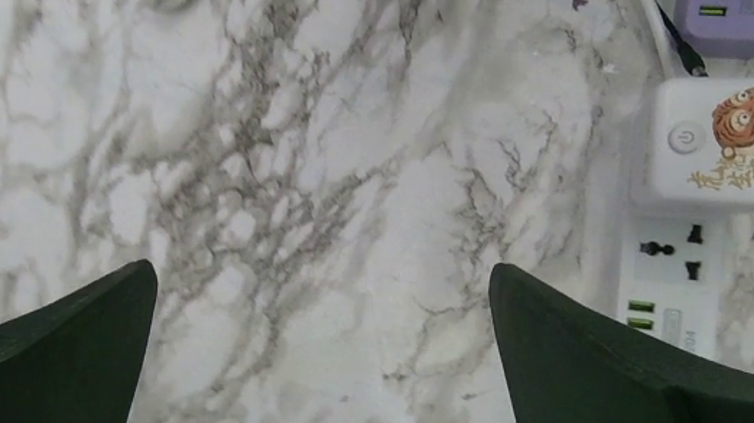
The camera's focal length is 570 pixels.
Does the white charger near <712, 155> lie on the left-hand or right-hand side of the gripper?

right

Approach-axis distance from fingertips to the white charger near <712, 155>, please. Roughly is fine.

about 9 cm

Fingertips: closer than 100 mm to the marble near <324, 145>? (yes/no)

no

